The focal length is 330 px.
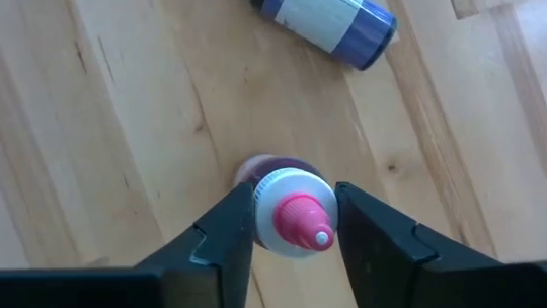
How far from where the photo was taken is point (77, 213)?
180 mm

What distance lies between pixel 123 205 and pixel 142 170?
0.022 metres

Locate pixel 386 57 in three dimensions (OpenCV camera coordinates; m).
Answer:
(0.071, -0.061, 0.207)

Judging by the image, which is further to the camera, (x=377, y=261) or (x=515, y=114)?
(x=515, y=114)

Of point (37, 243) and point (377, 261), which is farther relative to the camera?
point (37, 243)

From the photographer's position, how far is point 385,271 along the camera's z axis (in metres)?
0.073

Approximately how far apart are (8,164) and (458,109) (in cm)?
26.9

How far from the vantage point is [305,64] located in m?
0.199

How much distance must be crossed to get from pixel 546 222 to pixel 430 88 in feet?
0.409

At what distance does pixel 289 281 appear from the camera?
0.199 metres

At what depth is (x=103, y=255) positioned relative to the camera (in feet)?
0.600

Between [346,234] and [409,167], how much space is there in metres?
0.135

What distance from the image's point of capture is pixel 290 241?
0.308 ft

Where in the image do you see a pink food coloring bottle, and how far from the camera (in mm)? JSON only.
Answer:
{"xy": [290, 215], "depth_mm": 92}

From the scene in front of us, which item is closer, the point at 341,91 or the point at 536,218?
the point at 341,91

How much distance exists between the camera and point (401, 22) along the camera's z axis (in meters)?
0.209

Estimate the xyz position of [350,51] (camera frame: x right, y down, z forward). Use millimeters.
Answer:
(42, -56, 179)

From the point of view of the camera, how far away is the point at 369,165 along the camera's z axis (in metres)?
0.207
